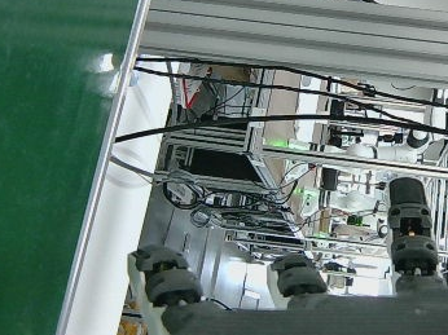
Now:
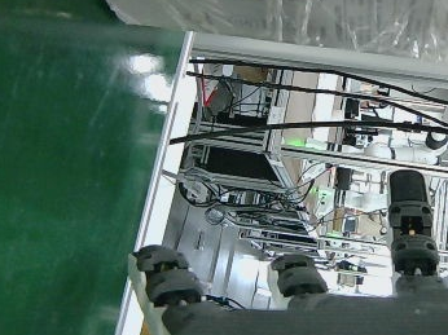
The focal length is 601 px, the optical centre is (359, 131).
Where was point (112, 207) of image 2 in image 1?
[57, 190]
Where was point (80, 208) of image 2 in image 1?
[24, 188]
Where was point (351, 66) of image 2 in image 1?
[301, 63]
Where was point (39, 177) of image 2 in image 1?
out of view
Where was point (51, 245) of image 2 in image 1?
out of view
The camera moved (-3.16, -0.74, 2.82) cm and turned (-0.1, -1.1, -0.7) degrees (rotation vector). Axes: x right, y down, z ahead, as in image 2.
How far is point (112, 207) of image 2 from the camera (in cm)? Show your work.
Match in image 1: (57, 190)
Lens distortion: small
With the camera's turn undone = (57, 190) rotated by (0.1, 1.1, 0.7) degrees = (71, 185)
Parallax in x = 71 − 112 = -41 px
Pixels from centre = 71 − 359 = -288 px
Depth = (focal length × move right − pixels from centre × move ahead) ÷ parallax = (601 × (-3.16) − (-288) × 2.82) ÷ (-41) = (-1899.16 − (-812.16)) ÷ (-41) = -1087 ÷ (-41) = 26.5 cm
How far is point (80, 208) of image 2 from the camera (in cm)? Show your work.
Match in image 1: (24, 188)
Lens distortion: small
With the camera's turn undone = (24, 188) rotated by (0.1, 1.1, 0.7) degrees = (38, 182)
Parallax in x = 38 − 80 = -42 px
Pixels from centre = 38 − 359 = -321 px
Depth = (focal length × move right − pixels from centre × move ahead) ÷ parallax = (601 × (-3.16) − (-321) × 2.82) ÷ (-42) = (-1899.16 − (-905.22)) ÷ (-42) = -993.94 ÷ (-42) = 23.7 cm
